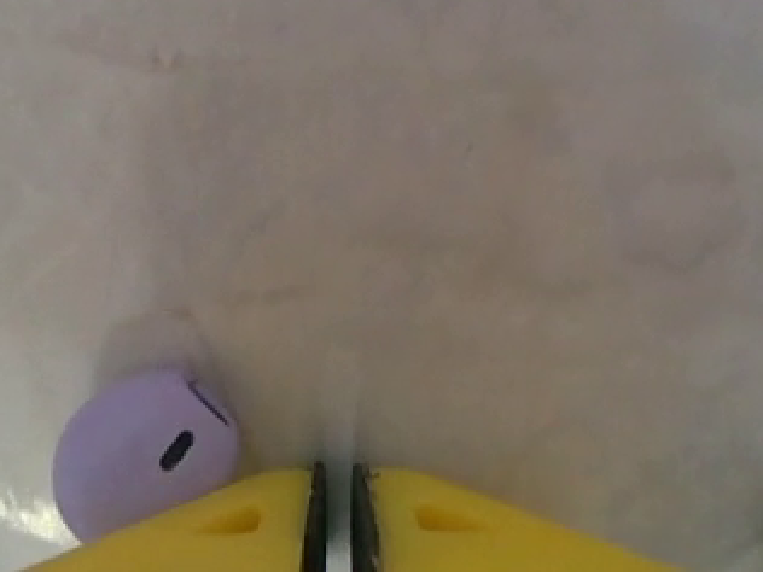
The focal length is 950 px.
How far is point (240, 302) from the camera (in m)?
0.085
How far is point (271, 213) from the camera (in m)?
0.081
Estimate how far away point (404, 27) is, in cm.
7.4
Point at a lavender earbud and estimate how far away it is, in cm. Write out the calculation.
Location: (143, 452)
Endpoints: (54, 480), (224, 411)
Size in the image = √((224 - 54)² + (480 - 411)²) = 183 px
Actual size ≈ 1.7 cm
Distance from the camera = focal length · actual size / size in the image = 950 · 1.7 / 183 = 8.8 cm
